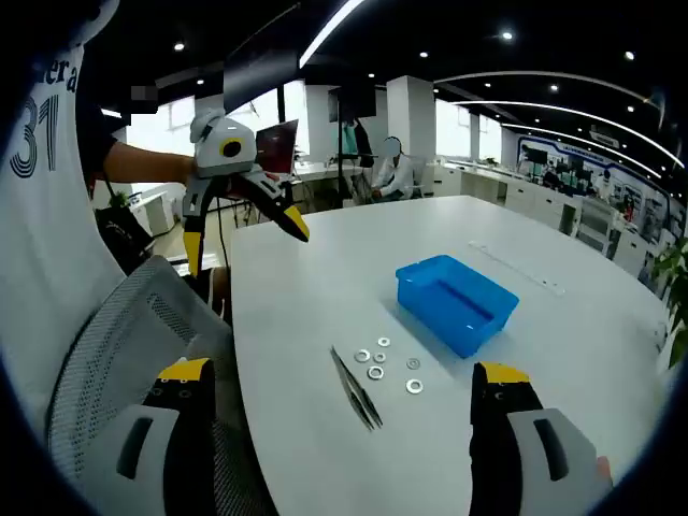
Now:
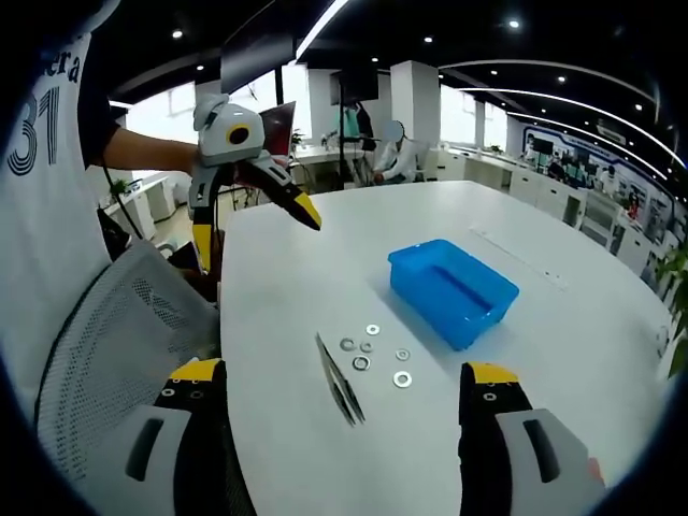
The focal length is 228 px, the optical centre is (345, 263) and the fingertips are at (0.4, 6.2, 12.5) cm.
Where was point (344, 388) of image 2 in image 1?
[361, 397]
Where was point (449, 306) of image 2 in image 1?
[454, 318]
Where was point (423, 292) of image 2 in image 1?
[428, 305]
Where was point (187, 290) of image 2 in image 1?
[200, 305]
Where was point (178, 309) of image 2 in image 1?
[192, 323]
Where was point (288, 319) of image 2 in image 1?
[302, 334]
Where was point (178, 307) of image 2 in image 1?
[192, 322]
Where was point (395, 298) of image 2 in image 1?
[402, 311]
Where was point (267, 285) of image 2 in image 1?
[277, 302]
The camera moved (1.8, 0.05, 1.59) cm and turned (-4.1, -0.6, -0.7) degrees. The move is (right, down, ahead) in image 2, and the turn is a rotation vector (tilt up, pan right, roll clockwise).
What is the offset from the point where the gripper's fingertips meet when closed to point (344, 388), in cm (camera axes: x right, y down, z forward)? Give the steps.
Match in image 1: (361, 397)
Lens distortion: too large to triangulate
Estimated depth ≈ 20.8 cm
Right of the camera ≈ -0.1 cm
Down from the camera ≈ 12.8 cm
Offset = (right, down, depth) - fingertips = (-0.1, 12.8, 20.8) - (0.4, 6.2, 12.5) = (-0.5, 6.6, 8.3) cm
Would closing now pinch that exact spot? no
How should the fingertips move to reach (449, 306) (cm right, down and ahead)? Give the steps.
Match in image 1: (454, 318)
Lens distortion: small
With the camera's turn undone = (454, 318) rotated by (4.1, 0.6, 0.7) degrees = (455, 303)
Parallax in x = 455 - 449 = 6 px, too small to triangulate
Estimated depth ≈ 23.4 cm
Right of the camera ≈ 11.7 cm
Down from the camera ≈ 4.9 cm
Offset = (right, down, depth) - fingertips = (11.7, 4.9, 23.4) - (0.4, 6.2, 12.5) = (11.3, -1.3, 10.9) cm
Would closing now pinch that exact spot? no
